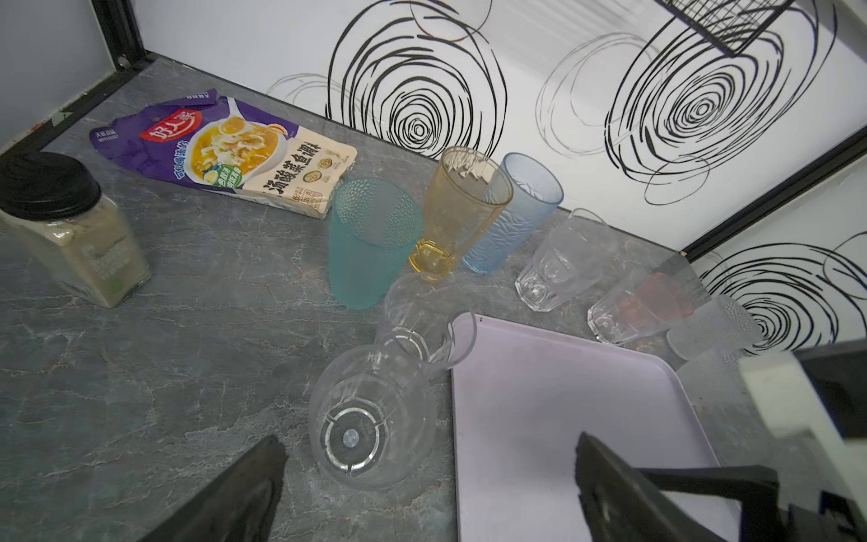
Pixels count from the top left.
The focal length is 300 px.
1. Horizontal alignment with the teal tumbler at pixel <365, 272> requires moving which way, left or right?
It's left for the teal tumbler at pixel <365, 272>.
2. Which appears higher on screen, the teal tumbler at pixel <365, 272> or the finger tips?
The teal tumbler at pixel <365, 272> is higher in the image.
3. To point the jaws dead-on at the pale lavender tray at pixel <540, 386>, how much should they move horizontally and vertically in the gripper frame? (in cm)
Move the gripper 13.2 cm to the right and 19.2 cm down.
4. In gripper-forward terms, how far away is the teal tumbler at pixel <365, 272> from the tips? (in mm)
179 mm ahead.
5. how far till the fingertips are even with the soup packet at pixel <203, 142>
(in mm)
317 mm along the approach axis.
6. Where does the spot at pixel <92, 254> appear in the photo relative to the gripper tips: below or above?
The spot at pixel <92, 254> appears above the gripper tips in the photo.
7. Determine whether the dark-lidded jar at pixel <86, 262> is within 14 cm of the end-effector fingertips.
no
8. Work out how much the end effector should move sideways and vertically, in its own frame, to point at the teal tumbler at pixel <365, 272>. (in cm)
The alignment correction needed for the teal tumbler at pixel <365, 272> in the gripper frame is 5.7 cm to the left and 3.2 cm down.
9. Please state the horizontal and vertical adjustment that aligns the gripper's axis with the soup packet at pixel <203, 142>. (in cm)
The alignment correction needed for the soup packet at pixel <203, 142> in the gripper frame is 26.4 cm to the left and 5.7 cm up.
